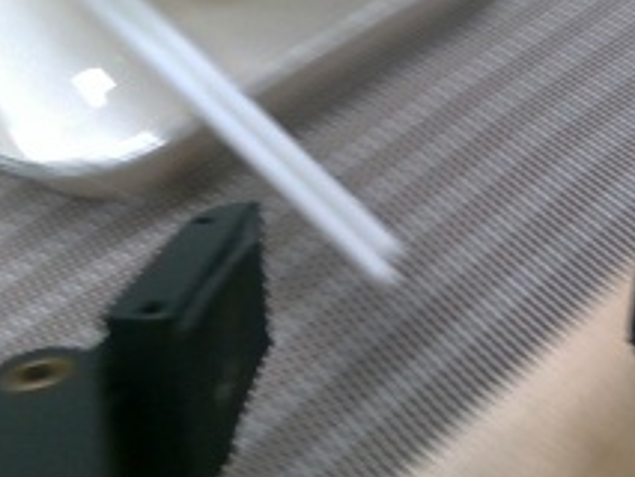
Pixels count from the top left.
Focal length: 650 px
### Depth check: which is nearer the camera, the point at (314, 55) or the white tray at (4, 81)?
The point at (314, 55)

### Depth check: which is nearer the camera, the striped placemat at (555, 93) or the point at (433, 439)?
The point at (433, 439)

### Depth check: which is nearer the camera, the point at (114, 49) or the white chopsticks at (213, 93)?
The white chopsticks at (213, 93)

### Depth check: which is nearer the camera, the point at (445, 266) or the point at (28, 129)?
The point at (445, 266)

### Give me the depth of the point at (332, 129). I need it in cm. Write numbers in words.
Sixteen centimetres

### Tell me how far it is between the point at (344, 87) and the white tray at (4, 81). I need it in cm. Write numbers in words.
Nine centimetres

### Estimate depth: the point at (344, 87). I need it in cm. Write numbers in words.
Seventeen centimetres

